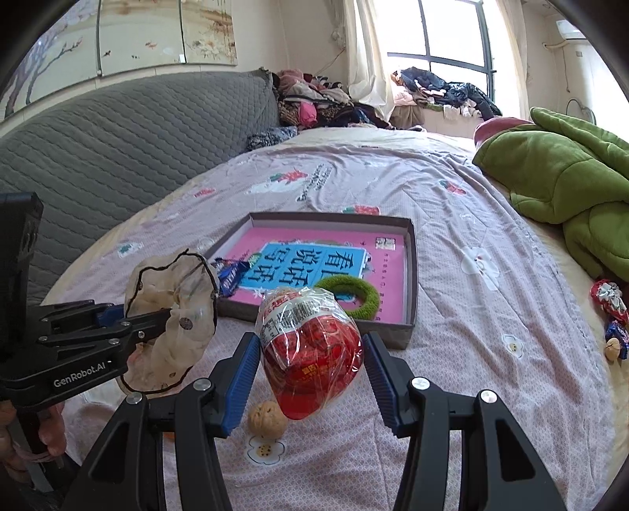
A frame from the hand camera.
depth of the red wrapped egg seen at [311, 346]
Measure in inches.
Approx. 4.2 inches.
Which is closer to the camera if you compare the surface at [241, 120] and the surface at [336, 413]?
The surface at [336, 413].
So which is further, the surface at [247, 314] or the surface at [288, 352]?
The surface at [247, 314].
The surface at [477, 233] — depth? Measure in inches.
Approx. 14.2 inches.
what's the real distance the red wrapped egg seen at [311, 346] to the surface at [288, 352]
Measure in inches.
Approx. 0.4 inches.
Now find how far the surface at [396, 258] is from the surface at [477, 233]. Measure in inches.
Approx. 7.5 inches.
